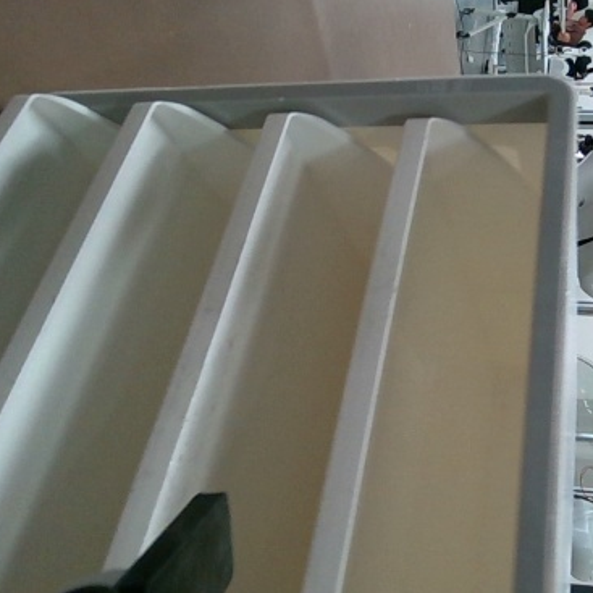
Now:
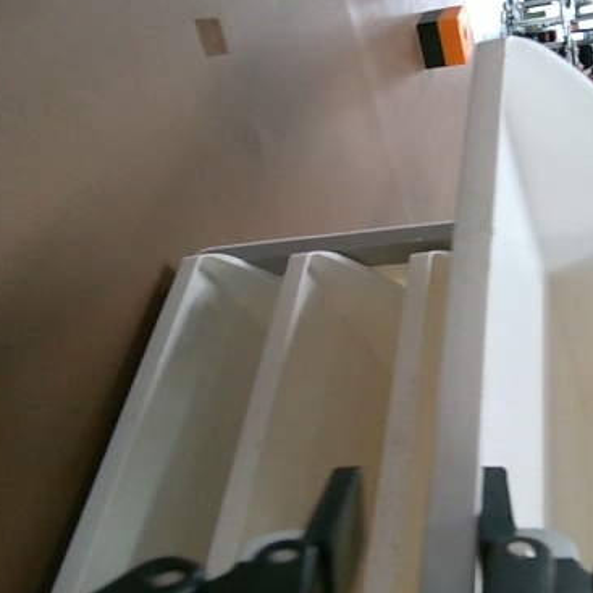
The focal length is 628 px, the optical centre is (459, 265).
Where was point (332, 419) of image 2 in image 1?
[171, 290]
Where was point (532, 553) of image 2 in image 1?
on the gripper
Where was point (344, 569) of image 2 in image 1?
on the gripper
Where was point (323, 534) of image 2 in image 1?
on the gripper
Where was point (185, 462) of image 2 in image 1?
out of view
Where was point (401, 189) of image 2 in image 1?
hidden
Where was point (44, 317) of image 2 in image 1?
out of view
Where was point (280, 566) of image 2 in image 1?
on the gripper
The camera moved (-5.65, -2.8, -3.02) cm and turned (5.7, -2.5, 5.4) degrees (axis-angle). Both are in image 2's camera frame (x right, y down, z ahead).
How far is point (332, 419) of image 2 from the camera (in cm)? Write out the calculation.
Same point in image 1: (171, 290)
Lens distortion: small
Corrected for the turn = (171, 290) rotated by (-5.7, 2.5, -5.4) degrees = (207, 378)
Parallax in x = 207 − 332 = -125 px
Pixels from centre = 207 − 459 = -252 px
Depth = (focal length × move right − pixels from centre × move ahead) ÷ parallax = (628 × (-5.65) − (-252) × (-3.02)) ÷ (-125) = (-3548.2 − 761.04) ÷ (-125) = -4309.24 ÷ (-125) = 34.5 cm
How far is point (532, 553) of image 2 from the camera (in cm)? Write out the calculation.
Same point in image 1: it moves with the camera, so can't triangulate
Depth ≈ 11.7 cm
